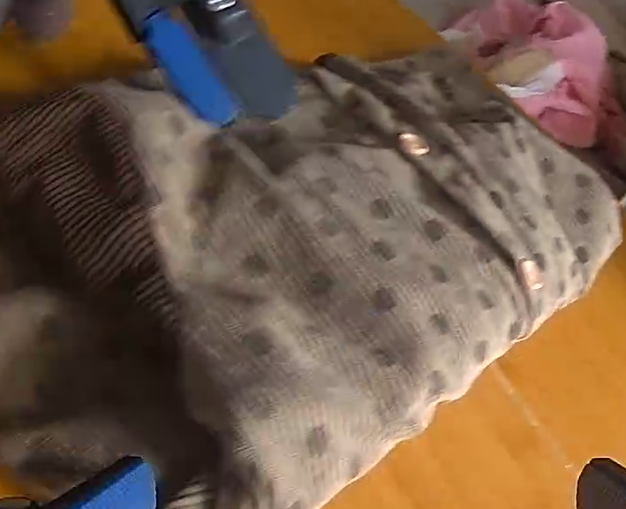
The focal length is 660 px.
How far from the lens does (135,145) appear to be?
0.753 feet

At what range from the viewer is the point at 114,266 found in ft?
0.699

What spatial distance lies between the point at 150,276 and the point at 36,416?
2.30 inches

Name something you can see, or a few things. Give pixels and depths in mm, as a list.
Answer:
- pink bag (541, 64): 617 mm
- cardigan (312, 284): 230 mm

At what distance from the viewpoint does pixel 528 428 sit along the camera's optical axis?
27.6 centimetres

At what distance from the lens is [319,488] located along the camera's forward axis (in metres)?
0.191

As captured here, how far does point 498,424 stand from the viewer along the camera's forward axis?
270 millimetres

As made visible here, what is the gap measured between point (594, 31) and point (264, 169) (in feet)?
1.757

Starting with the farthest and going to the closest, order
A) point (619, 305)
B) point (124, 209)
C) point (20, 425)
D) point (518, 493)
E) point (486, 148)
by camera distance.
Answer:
point (619, 305) > point (486, 148) > point (518, 493) > point (124, 209) > point (20, 425)

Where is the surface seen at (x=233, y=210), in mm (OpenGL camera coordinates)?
(-29, 16, -242)

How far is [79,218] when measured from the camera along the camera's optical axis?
21.8 centimetres

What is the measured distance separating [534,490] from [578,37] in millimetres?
535

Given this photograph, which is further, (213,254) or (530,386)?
(530,386)

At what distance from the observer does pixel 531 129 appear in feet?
1.228

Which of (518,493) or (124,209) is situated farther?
(518,493)

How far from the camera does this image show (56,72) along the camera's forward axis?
32.6 cm

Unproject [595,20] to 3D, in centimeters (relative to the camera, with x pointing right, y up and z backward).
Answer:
(44.6, 38.6, -94.9)

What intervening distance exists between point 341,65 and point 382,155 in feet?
0.299
